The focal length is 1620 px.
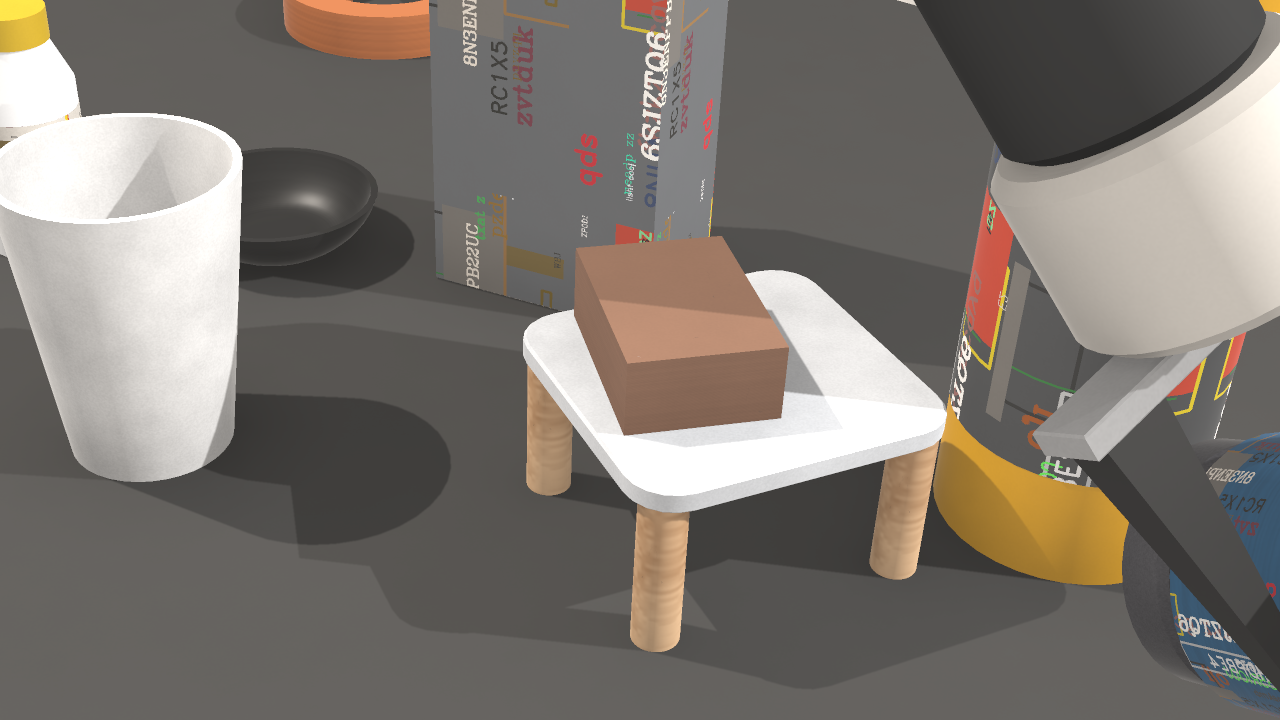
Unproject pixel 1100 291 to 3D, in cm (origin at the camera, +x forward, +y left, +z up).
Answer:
(29.6, -8.4, 1.3)

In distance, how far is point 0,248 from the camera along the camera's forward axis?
0.68 m

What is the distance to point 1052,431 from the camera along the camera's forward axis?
11.80 inches

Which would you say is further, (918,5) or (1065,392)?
(1065,392)

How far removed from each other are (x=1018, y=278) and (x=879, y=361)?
2.21 inches

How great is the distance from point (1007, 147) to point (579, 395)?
22.6 cm

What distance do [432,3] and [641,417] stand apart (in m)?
0.22

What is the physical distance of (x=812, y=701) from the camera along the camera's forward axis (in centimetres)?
48.3

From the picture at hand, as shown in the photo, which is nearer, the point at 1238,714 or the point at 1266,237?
the point at 1266,237

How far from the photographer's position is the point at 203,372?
0.54 metres

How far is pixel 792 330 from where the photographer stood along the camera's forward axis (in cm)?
54.1

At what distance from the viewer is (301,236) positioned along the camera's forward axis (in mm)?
657

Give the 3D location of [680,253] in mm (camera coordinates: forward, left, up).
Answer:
(528, -13, 35)

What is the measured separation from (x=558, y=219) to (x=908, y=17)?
405mm

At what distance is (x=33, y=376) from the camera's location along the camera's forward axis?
608 millimetres

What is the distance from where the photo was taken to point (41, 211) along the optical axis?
0.55m

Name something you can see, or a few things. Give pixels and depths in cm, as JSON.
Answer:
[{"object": "cup", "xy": [130, 283], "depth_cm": 50.5}, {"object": "block", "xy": [678, 335], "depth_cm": 48.6}]
